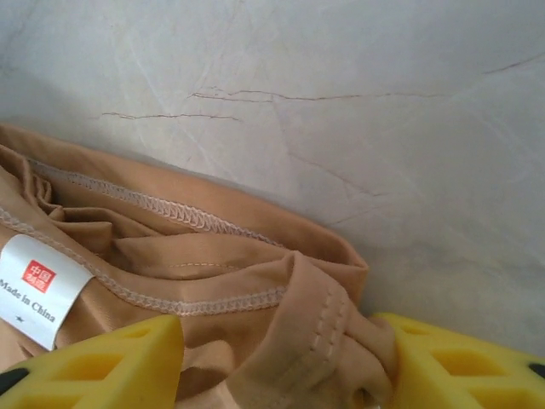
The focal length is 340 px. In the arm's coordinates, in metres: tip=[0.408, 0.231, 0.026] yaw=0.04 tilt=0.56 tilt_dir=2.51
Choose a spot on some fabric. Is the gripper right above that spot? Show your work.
Fabric: pixel (261, 285)
Going straight down, the gripper lands at: (273, 331)
Gap right in the image ≈ -0.002 m
Gap up in the image ≈ 0.013 m
Image right, in the arm's axes = (cos(yaw), sin(yaw)) = (cos(0.04), sin(0.04)) = (0.999, 0.040)
Image up, in the arm's axes = (-sin(yaw), cos(yaw)) = (-0.040, 0.999)
Move = gap right * image right + gap up * image up = -0.002 * (0.999, 0.040) + 0.013 * (-0.040, 0.999) = (-0.003, 0.013) m
New position = tip + move = (0.408, 0.231) + (-0.003, 0.013) = (0.405, 0.244) m
Distance to move = sqrt((-0.003)^2 + 0.013^2) = 0.013 m
Lined up (within 0.02 m)? 0.013 < 0.02, so yes
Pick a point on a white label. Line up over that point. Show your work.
White label: pixel (43, 281)
Going straight down, the gripper lands at: (273, 331)
Gap right in the image ≈ -0.068 m
Gap up in the image ≈ 0.012 m
Image right, in the arm's axes = (cos(yaw), sin(yaw)) = (cos(0.04), sin(0.04)) = (0.999, 0.040)
Image up, in the arm's axes = (-sin(yaw), cos(yaw)) = (-0.040, 0.999)
Move = gap right * image right + gap up * image up = -0.068 * (0.999, 0.040) + 0.012 * (-0.040, 0.999) = (-0.068, 0.009) m
New position = tip + move = (0.408, 0.231) + (-0.068, 0.009) = (0.340, 0.240) m
Distance to move = sqrt((-0.068)^2 + 0.009^2) = 0.069 m
Lined up to begin with (within 0.02 m)? 0.069 >= 0.02, so no
